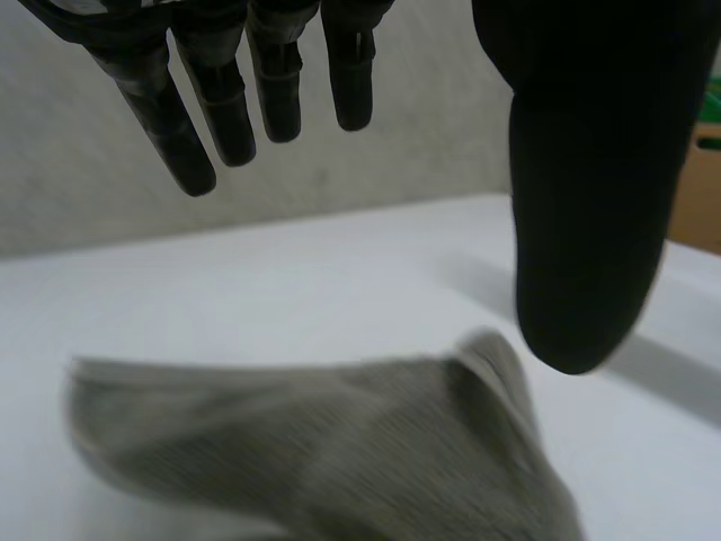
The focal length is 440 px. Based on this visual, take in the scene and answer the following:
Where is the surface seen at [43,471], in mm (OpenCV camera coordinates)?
(-244, 151, 335)

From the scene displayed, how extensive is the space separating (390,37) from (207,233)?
0.452m

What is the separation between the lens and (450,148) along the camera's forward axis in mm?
899

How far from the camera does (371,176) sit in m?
0.834

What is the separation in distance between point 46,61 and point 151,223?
23.8 centimetres

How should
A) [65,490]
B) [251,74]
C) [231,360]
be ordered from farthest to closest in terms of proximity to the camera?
[251,74]
[231,360]
[65,490]

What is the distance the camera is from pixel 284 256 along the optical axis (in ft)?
2.195

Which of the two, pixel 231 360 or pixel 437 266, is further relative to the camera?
pixel 437 266

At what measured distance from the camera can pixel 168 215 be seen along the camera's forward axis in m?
0.683

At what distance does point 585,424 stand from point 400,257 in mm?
375

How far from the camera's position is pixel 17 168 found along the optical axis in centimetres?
57.2

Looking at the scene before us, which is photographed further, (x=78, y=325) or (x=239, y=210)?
(x=239, y=210)

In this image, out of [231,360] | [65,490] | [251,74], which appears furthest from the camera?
[251,74]

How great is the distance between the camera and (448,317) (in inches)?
23.72

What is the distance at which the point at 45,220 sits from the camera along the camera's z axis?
0.607 metres

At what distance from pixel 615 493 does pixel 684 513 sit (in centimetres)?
5.0

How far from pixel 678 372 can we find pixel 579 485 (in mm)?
243

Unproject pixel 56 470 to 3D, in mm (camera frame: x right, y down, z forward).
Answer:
(-235, 152, 338)

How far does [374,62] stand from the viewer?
0.754m

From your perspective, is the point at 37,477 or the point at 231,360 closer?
the point at 37,477

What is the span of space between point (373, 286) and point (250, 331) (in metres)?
0.194

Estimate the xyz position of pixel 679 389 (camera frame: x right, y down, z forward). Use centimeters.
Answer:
(34.6, 12.5, 47.6)

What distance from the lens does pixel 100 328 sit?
0.483 m
